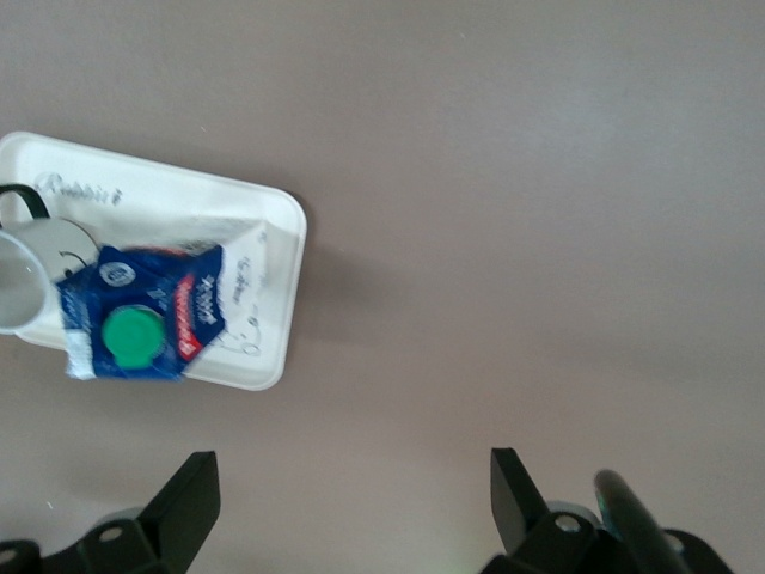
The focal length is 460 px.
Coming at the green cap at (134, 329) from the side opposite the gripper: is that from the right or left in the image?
Left
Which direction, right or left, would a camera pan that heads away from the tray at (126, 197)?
Right
